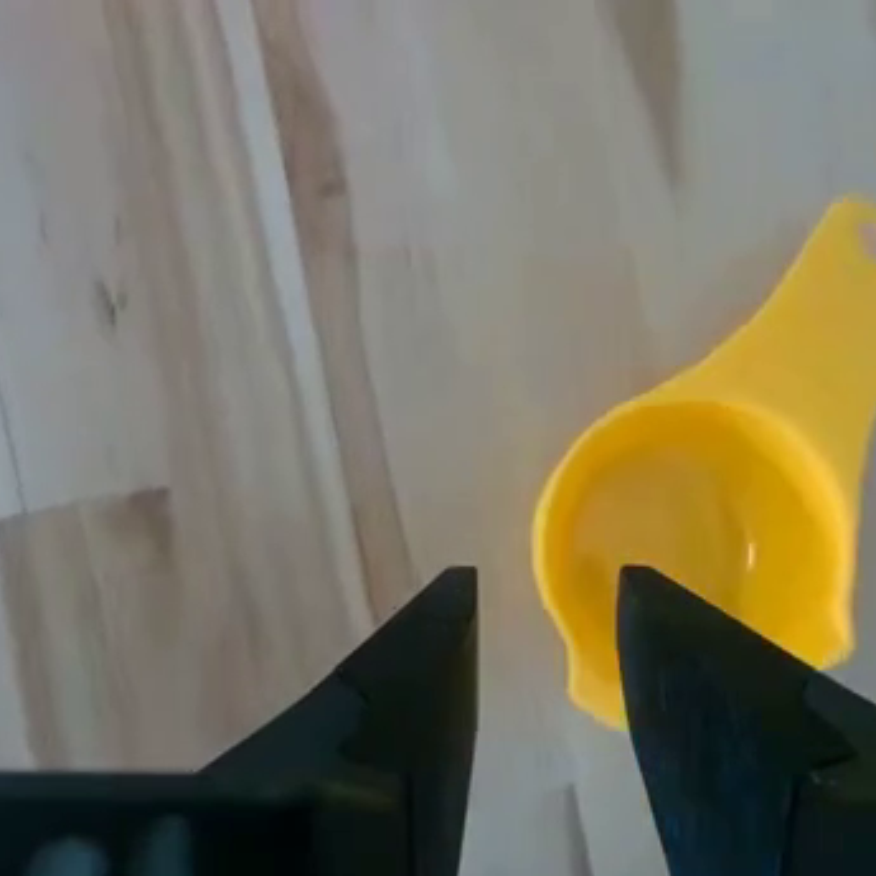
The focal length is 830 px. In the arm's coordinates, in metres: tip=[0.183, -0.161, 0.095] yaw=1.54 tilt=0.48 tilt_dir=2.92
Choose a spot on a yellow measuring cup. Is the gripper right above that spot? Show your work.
Yellow measuring cup: pixel (707, 483)
Going straight down, the gripper lands at: (483, 586)
Offset right in the picture: about 0.057 m
Offset up in the picture: about 0.027 m
Picture right, in the arm's axes = (cos(yaw), sin(yaw)) = (cos(1.54), sin(1.54)) = (0.031, 1.000)
Picture up, in the arm's axes = (-sin(yaw), cos(yaw)) = (-1.000, 0.031)
Move = offset right * picture right + offset up * picture up = 0.057 * (0.031, 1.000) + 0.027 * (-1.000, 0.031) = (-0.025, 0.058) m
Goal = tip + move = (0.183, -0.161) + (-0.025, 0.058) = (0.158, -0.103) m
Distance to move = sqrt((-0.025)^2 + 0.058^2) = 0.063 m
Lined up (within 0.02 m)? 0.063 >= 0.02, so no
